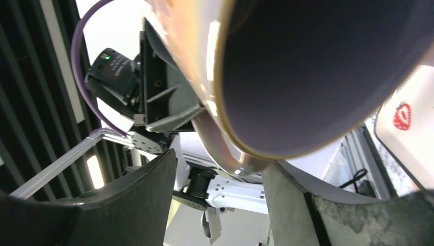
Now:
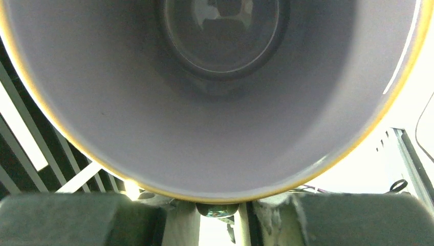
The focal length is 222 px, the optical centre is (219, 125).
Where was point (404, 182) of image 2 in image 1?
[365, 171]
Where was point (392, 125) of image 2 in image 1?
hidden
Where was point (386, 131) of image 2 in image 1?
hidden
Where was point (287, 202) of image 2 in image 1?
on the gripper
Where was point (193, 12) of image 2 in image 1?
out of view
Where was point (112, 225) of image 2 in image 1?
on the gripper
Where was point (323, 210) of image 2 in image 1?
on the gripper
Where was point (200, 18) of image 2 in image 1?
out of view
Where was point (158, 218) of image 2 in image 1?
on the gripper
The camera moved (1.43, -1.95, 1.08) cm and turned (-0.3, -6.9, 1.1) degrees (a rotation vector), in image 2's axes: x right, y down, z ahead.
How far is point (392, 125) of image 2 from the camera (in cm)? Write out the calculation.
Same point in image 1: hidden, so can't triangulate
Estimated depth: about 57.8 cm
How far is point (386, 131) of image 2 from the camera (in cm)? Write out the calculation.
Same point in image 1: hidden, so can't triangulate
Estimated depth: about 59.3 cm
